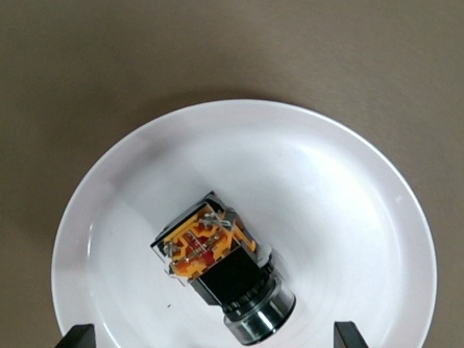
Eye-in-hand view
Question: How far forward until the jaws are level with the plate located at (353, 202)?
A: 0.020 metres
B: 0.038 metres
Answer: B

Question: how about the plate located at (353, 202), up or down from the tool axis in the gripper cam?
A: down
B: up
Answer: B

Question: lateral delta fingertips to the plate located at (353, 202)
A: 0.066 metres right
B: 0.066 metres left
Answer: A

